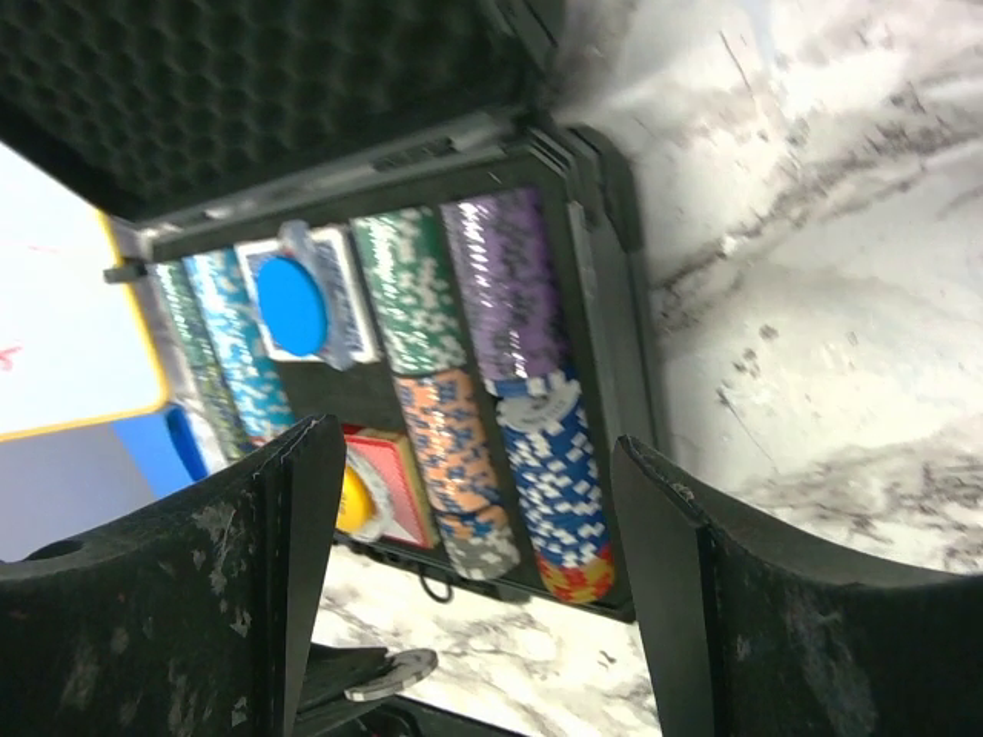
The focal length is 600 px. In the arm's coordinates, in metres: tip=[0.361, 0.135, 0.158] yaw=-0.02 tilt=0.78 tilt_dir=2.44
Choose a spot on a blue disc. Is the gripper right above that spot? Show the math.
Blue disc: pixel (292, 300)
Going straight down, the gripper lands at: (688, 310)
Gap right in the image ≈ -0.159 m
Gap up in the image ≈ -0.002 m
Image right, in the arm's axes = (cos(yaw), sin(yaw)) = (cos(-0.02), sin(-0.02)) = (1.000, -0.020)
Image up, in the arm's axes = (-sin(yaw), cos(yaw)) = (0.020, 1.000)
Move = gap right × image right + gap up × image up = -0.159 × (1.000, -0.020) + (-0.002) × (0.020, 1.000) = (-0.159, 0.001) m
Target = tip + move = (0.361, 0.135) + (-0.159, 0.001) = (0.202, 0.136) m
Distance to move = √((-0.159)² + 0.001²) = 0.159 m
Lined up (within 0.02 m)? 0.159 ≥ 0.02, so no
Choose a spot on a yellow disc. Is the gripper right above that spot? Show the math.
Yellow disc: pixel (357, 510)
Going straight down, the gripper lands at: (688, 310)
Gap right in the image ≈ -0.138 m
Gap up in the image ≈ -0.115 m
Image right, in the arm's axes = (cos(yaw), sin(yaw)) = (cos(-0.02), sin(-0.02)) = (1.000, -0.020)
Image up, in the arm's axes = (-sin(yaw), cos(yaw)) = (0.020, 1.000)
Move = gap right × image right + gap up × image up = -0.138 × (1.000, -0.020) + (-0.115) × (0.020, 1.000) = (-0.140, -0.112) m
Target = tip + move = (0.361, 0.135) + (-0.140, -0.112) = (0.221, 0.023) m
Distance to move = √((-0.140)² + (-0.112)²) = 0.179 m
Lined up (within 0.02 m)? 0.179 ≥ 0.02, so no
